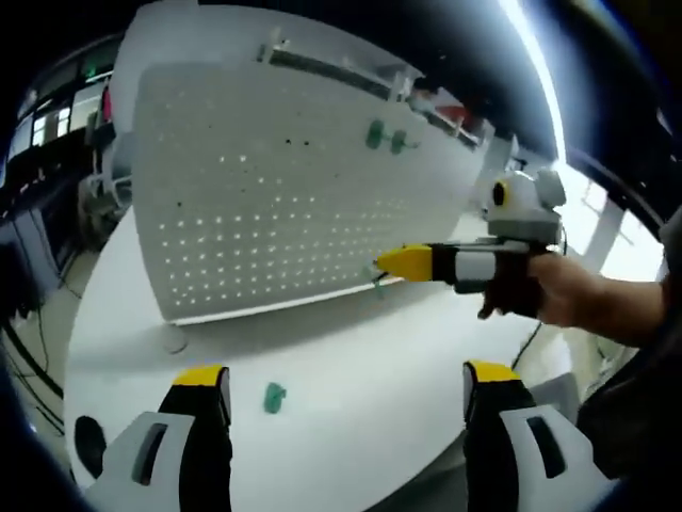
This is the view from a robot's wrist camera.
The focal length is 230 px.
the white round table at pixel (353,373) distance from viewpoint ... 12.7 inches
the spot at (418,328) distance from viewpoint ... 17.5 inches
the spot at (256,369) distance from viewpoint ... 11.2 inches
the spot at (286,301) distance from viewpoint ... 15.9 inches
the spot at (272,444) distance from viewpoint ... 7.8 inches
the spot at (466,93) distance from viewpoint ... 107.5 inches
